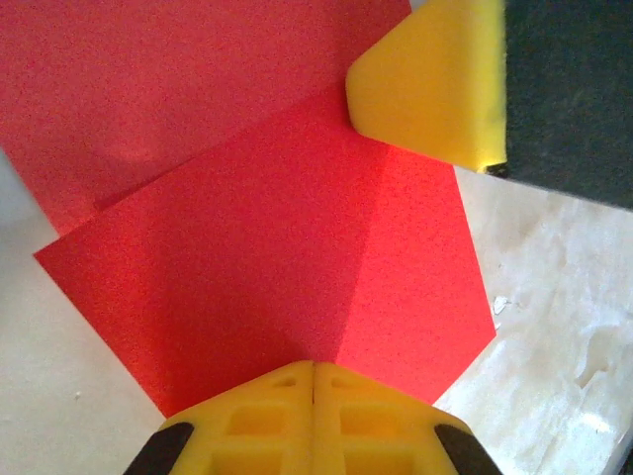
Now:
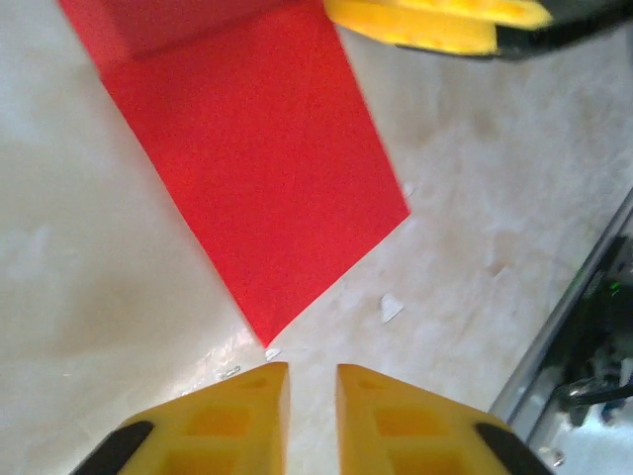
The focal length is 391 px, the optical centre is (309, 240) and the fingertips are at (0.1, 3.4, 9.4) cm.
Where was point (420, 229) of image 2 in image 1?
[507, 352]
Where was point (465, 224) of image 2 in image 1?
[559, 332]
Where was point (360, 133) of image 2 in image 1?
[450, 243]
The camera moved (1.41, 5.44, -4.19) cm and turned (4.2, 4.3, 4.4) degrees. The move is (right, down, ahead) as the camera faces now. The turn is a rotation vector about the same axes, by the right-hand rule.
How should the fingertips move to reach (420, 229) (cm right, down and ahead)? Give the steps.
Same point in image 1: (507, 352)
Lens distortion: small
With the camera's turn undone = (507, 352) rotated by (-4.2, -4.3, -4.4) degrees = (484, 365)
Parallax in y = 365 − 229 = 136 px
Pixels from centre = 365 − 240 = 125 px
Depth = (focal length × move down − pixels from centre × move ahead) ÷ parallax = (391 × 5.44 − 125 × (-4.19)) ÷ 136 = (2127.04 − (-523.75)) ÷ 136 = 2650.79 ÷ 136 = 19.5 cm
Right of the camera = (x − centre x) × depth ÷ focal length = (420 − 309) × 19.5 ÷ 391 = 5.5 cm
Down from the camera = (y − centre y) × depth ÷ focal length = (229 − 240) × 19.5 ÷ 391 = -0.5 cm
Offset = (right, down, depth) − fingertips = (5.5, -0.5, 19.5) − (0.1, 3.4, 9.4) = (5.4, -3.9, 10.1) cm
Between the fingers? no
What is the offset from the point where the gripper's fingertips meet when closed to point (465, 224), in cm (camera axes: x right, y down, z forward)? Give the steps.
Same point in image 1: (559, 332)
Lens distortion: small
With the camera's turn undone = (559, 332) rotated by (-4.2, -4.3, -4.4) degrees = (531, 340)
Parallax in y = 340 − 224 = 116 px
Pixels from centre = 340 − 240 = 100 px
Depth = (focal length × move down − pixels from centre × move ahead) ÷ parallax = (391 × 5.44 − 100 × (-4.19)) ÷ 116 = (2127.04 − (-419)) ÷ 116 = 2546.04 ÷ 116 = 21.9 cm
Right of the camera = (x − centre x) × depth ÷ focal length = (465 − 309) × 21.9 ÷ 391 = 8.7 cm
Down from the camera = (y − centre y) × depth ÷ focal length = (224 − 240) × 21.9 ÷ 391 = -0.9 cm
Offset = (right, down, depth) − fingertips = (8.7, -0.9, 21.9) − (0.1, 3.4, 9.4) = (8.6, -4.3, 12.5) cm
Between the fingers? no
